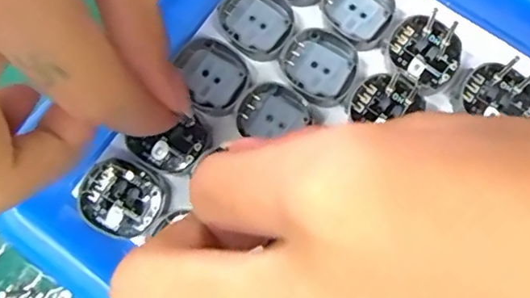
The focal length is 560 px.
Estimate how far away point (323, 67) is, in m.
0.210
